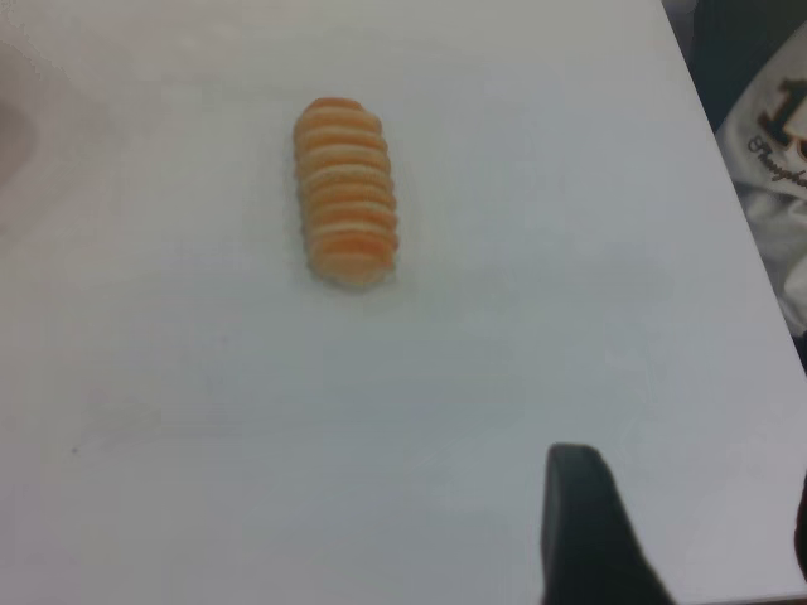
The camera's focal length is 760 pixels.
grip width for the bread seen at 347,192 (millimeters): 64
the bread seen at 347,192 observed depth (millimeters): 495
